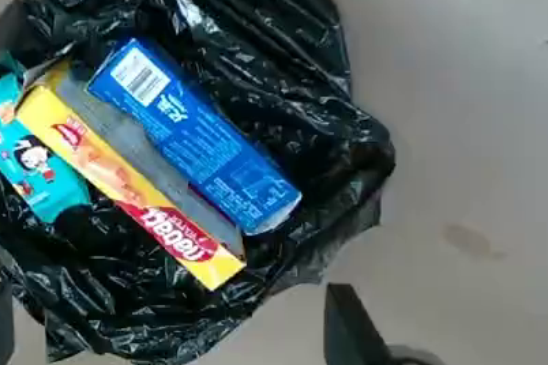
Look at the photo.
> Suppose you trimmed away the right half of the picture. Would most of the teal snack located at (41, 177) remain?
yes
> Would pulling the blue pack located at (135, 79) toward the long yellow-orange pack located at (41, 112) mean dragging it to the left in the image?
yes
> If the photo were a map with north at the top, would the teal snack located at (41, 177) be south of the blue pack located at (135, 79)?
yes
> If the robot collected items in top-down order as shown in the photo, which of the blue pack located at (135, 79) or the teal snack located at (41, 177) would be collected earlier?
the blue pack
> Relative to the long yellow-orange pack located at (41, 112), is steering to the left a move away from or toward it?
toward
